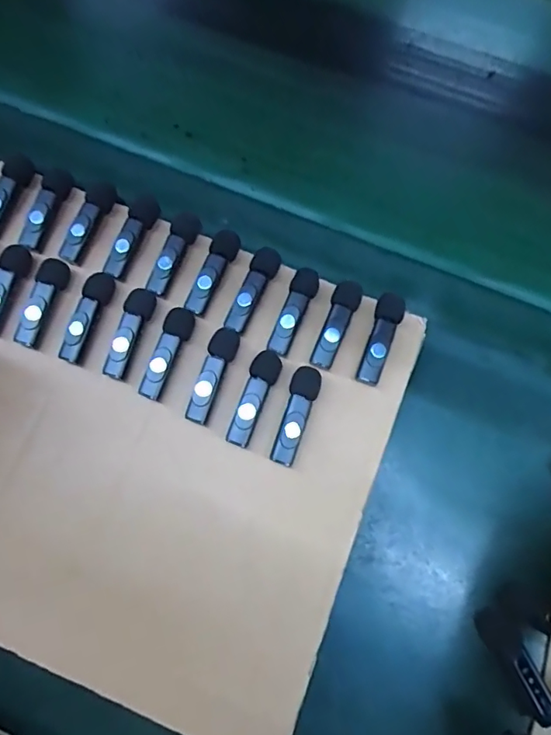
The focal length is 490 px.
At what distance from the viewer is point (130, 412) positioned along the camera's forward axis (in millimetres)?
332

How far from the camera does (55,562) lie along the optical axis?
315mm

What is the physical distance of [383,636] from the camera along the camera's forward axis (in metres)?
0.322

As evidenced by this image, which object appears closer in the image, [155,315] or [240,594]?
[240,594]

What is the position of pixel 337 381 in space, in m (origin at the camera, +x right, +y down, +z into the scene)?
(0.042, 0.009, 0.331)

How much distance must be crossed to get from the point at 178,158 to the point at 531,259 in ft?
1.020

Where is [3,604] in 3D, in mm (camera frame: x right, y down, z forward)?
(-168, 146, 304)

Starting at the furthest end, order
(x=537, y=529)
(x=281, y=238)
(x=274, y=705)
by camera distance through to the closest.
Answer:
(x=281, y=238)
(x=537, y=529)
(x=274, y=705)

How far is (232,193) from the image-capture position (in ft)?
1.348

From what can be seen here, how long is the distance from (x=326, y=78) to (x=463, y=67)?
0.128 m

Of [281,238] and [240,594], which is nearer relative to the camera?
[240,594]

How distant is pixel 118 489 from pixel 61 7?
52.6 centimetres

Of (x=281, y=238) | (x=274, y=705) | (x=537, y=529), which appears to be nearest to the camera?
(x=274, y=705)

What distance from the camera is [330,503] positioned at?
31.6 centimetres

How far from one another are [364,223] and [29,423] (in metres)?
0.293

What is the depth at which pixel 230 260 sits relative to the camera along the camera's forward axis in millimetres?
355

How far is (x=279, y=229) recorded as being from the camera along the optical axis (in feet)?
1.307

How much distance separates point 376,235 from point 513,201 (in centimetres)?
12.4

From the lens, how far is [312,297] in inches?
13.51

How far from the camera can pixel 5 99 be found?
0.440m

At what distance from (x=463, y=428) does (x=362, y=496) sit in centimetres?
9.3

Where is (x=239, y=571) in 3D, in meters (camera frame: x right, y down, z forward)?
(-0.023, 0.130, 0.314)

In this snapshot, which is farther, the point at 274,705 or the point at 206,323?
the point at 206,323
